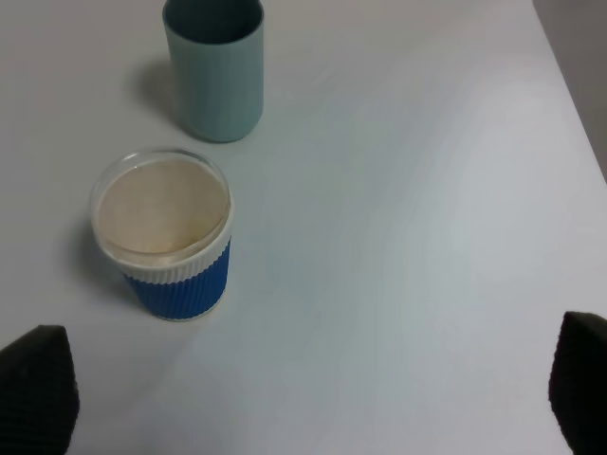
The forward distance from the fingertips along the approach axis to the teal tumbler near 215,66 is 30.0 cm.
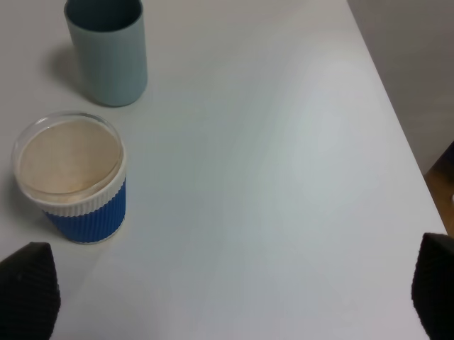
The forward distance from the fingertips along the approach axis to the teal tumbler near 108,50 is 29.6 cm.
